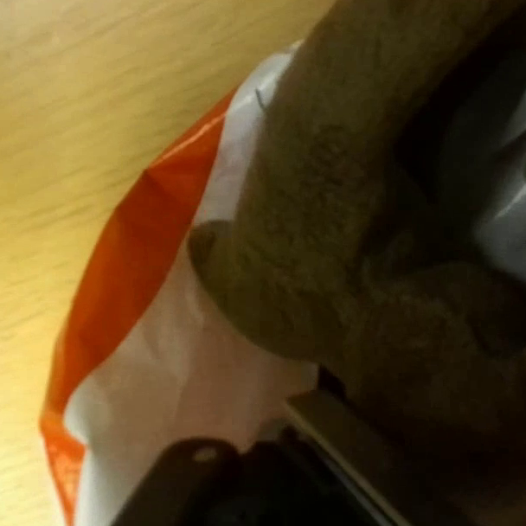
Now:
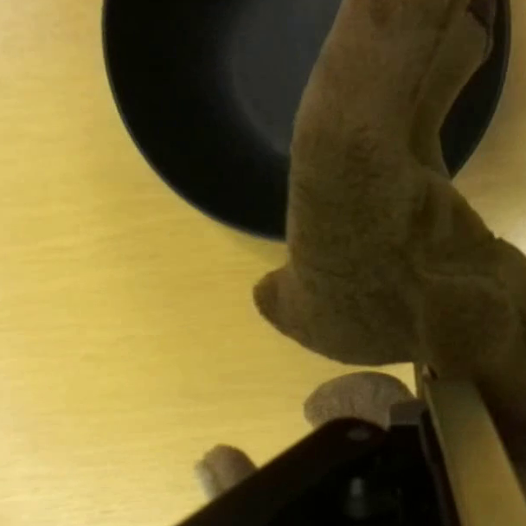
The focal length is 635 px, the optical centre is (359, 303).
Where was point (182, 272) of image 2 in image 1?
out of view
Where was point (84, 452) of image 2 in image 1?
out of view
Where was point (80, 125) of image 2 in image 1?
out of view
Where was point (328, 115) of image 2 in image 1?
moved
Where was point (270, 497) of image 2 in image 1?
on the gripper
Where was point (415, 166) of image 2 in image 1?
moved
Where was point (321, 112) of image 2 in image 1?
moved
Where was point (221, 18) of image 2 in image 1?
out of view
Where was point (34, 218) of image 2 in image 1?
out of view
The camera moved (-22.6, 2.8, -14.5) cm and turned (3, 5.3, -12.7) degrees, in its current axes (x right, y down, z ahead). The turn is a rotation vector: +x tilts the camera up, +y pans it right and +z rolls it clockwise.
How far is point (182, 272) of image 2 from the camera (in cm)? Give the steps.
In image 1: out of view, so can't triangulate
Estimated depth ≈ 36.4 cm
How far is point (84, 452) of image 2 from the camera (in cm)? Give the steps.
In image 1: out of view, so can't triangulate
Estimated depth ≈ 40.1 cm
